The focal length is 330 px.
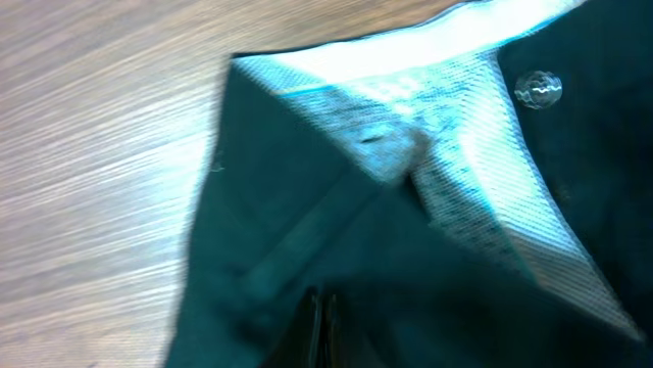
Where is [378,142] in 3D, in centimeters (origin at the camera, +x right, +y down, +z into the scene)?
(2.5, -2.1, 16.4)

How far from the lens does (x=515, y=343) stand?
0.14 metres

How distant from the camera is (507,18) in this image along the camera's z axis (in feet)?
0.49

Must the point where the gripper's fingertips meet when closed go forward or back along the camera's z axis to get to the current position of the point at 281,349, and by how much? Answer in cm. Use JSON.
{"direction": "back", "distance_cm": 3.4}

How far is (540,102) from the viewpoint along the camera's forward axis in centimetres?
13.8

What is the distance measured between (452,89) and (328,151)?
66 millimetres

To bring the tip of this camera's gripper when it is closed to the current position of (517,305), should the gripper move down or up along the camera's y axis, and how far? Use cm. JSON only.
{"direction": "down", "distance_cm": 1.9}

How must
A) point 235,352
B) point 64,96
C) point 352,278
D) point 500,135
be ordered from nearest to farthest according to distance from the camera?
point 500,135, point 352,278, point 235,352, point 64,96

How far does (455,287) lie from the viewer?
149 millimetres

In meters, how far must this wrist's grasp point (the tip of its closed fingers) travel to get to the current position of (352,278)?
0.07

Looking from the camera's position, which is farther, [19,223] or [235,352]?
[19,223]

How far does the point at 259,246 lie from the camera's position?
0.589ft

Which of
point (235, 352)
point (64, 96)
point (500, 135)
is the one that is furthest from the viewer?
point (64, 96)

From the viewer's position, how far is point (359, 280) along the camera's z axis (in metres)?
0.16

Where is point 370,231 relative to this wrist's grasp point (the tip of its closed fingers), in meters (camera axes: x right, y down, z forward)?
(0.022, -0.011, 0.066)

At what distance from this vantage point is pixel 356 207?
165mm

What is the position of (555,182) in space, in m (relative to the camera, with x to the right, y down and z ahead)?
(0.095, -0.001, 0.137)

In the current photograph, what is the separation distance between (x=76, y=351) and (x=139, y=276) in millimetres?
74

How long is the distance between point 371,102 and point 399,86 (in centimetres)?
1.5

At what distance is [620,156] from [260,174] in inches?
6.38

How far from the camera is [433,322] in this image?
152 millimetres

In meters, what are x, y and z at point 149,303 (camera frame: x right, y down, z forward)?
(-0.109, 0.072, 0.201)

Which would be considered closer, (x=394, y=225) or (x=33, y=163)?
(x=394, y=225)

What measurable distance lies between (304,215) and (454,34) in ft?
0.37

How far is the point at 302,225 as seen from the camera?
0.566 feet

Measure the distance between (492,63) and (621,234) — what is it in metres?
0.09

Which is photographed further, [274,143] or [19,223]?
[19,223]
